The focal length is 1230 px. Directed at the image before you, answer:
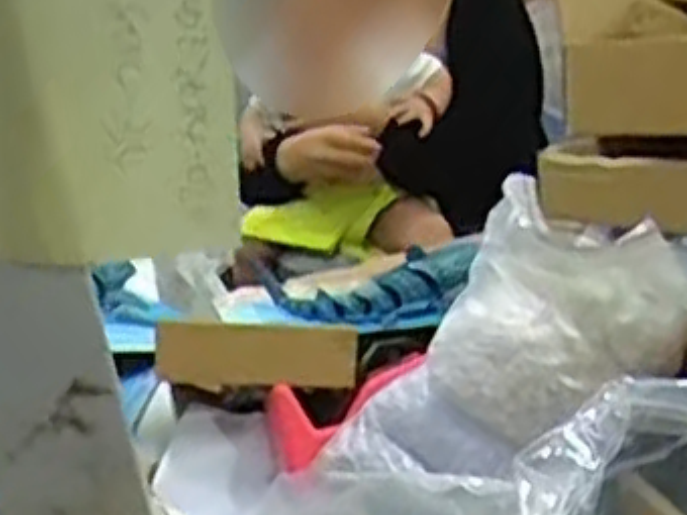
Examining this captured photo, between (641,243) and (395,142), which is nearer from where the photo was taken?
(641,243)

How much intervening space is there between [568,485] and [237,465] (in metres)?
0.444

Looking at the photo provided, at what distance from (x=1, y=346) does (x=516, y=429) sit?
2.083 feet

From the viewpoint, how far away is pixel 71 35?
0.288 meters

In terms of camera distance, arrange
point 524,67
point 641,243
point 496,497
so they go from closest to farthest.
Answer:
point 496,497
point 641,243
point 524,67

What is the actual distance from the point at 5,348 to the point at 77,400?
23mm

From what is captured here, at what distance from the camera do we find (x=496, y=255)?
96.5 cm

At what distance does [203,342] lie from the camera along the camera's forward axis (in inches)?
40.31

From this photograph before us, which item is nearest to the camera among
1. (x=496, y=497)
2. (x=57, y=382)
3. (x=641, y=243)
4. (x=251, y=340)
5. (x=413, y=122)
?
(x=57, y=382)

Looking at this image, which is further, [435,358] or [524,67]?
[524,67]

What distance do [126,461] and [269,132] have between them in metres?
1.372

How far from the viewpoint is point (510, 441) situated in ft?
2.947

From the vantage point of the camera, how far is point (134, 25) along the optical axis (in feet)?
0.968

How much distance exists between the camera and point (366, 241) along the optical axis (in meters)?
1.692

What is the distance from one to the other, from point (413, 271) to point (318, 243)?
1.547ft

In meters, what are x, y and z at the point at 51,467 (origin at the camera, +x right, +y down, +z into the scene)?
(-0.076, 0.055, 0.320)

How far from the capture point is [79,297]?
1.008 feet

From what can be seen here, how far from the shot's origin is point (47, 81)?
0.289 m

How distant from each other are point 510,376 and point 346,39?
2.373 feet

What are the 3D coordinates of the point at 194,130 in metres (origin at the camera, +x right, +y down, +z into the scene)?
(-0.037, -0.032, 0.310)

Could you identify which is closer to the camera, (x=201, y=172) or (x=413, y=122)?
(x=201, y=172)

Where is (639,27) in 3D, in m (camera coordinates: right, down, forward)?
(0.274, -0.213, 1.151)

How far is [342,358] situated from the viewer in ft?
3.353
